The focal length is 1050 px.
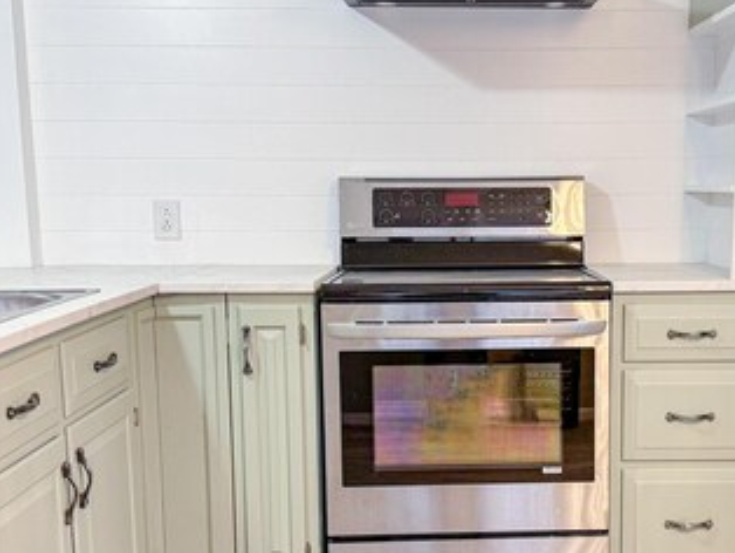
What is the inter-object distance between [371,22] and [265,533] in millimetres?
1528

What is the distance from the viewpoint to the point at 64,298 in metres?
2.45

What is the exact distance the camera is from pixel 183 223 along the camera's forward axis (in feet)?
10.9

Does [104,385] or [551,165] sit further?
[551,165]

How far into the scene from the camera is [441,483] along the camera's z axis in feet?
8.86

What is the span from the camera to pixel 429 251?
10.3 feet

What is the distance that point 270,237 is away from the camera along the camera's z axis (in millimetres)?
3312

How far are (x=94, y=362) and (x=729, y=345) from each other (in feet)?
5.10

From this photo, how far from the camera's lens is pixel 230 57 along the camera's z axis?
328 centimetres

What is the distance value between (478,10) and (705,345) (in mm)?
1233

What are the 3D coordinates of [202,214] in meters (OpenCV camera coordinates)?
(-0.50, -0.19, 3.33)

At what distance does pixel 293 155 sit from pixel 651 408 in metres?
1.34

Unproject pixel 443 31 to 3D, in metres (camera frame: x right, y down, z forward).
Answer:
(0.23, -0.73, 3.22)

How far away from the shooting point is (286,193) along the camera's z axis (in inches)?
130

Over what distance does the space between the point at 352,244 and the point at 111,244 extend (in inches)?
30.1

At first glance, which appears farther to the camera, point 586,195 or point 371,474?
point 586,195

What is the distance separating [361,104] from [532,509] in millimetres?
1336

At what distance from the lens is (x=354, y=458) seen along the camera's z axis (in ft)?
8.89

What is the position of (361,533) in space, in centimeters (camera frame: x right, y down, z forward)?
(-2, 67, 273)

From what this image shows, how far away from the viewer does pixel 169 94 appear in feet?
10.8

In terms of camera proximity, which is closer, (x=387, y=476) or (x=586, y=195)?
(x=387, y=476)
